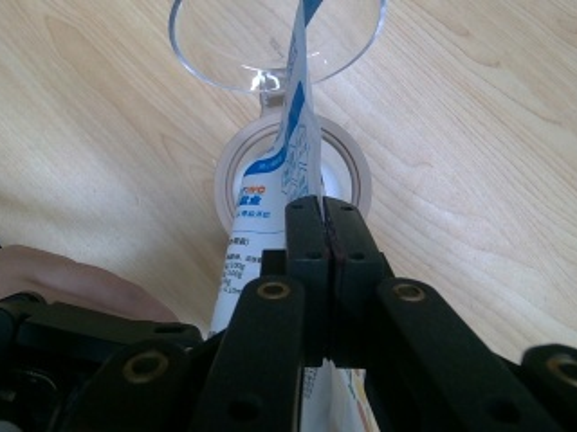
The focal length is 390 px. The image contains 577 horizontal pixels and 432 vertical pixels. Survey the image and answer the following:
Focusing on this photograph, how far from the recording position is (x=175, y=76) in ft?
0.957

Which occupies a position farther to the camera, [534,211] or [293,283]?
[534,211]

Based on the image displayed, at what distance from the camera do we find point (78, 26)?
0.958 feet

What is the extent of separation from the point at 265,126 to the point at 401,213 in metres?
0.140

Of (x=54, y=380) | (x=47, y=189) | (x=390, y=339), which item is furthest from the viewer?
(x=47, y=189)

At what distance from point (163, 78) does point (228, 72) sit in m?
0.048

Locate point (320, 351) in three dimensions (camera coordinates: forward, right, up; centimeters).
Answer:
(8.6, 0.7, -3.0)

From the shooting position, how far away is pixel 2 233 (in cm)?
28.1

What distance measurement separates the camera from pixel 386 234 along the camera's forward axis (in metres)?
0.289

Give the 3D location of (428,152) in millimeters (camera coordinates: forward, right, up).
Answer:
(294, 105, 48)

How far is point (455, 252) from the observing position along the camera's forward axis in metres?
0.290

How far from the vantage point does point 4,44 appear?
0.289 m

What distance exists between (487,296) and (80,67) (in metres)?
0.347

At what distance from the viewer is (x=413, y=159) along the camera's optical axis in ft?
0.962

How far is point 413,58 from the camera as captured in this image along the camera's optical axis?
298mm

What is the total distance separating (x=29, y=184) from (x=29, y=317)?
0.214m

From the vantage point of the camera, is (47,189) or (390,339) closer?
(390,339)
